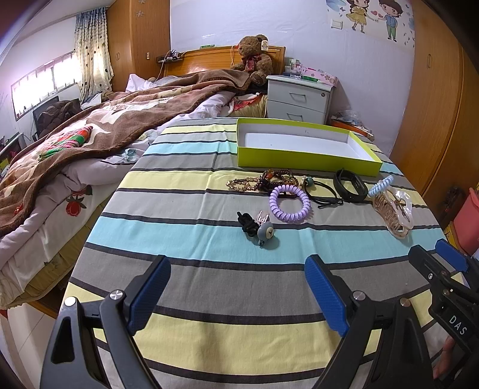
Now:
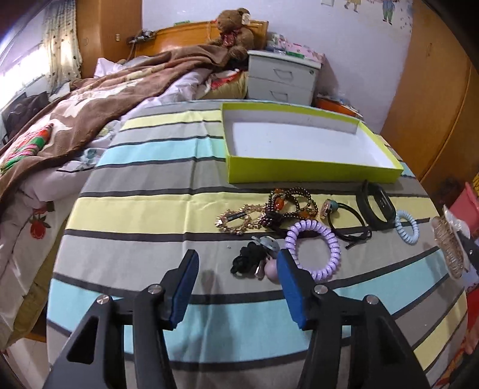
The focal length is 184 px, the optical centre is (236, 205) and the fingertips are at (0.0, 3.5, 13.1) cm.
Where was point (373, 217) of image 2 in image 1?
[345, 192]
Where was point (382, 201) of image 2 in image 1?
[356, 184]
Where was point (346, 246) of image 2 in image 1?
[318, 206]
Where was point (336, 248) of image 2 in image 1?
[307, 203]
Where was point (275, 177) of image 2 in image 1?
[272, 165]
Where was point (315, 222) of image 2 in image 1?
[292, 186]
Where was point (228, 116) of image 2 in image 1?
[242, 128]
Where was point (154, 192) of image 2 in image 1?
[187, 169]
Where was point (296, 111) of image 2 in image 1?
[297, 125]
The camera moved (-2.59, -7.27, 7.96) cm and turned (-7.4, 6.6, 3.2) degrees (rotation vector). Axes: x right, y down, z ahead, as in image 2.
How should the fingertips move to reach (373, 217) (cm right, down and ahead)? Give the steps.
In image 1: (345, 192)
Lens distortion: too large to triangulate
Depth ≈ 16.2 cm
Right of the camera ≈ 15.0 cm
Down from the camera ≈ 1.3 cm
From the fingertips = (right, down, depth) - fingertips = (15.0, 1.3, 16.2) - (0.0, 3.5, 13.1) = (15.0, -2.2, 3.1) cm
Is that point where the fingertips would close? no
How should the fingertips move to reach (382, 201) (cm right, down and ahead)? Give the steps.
In image 1: (356, 184)
Lens distortion: too large to triangulate
Depth ≈ 18.2 cm
Right of the camera ≈ 18.7 cm
Down from the camera ≈ -0.5 cm
From the fingertips = (right, down, depth) - fingertips = (18.7, -0.5, 18.2) - (0.0, 3.5, 13.1) = (18.7, -4.0, 5.1) cm
Is that point where the fingertips would close? no
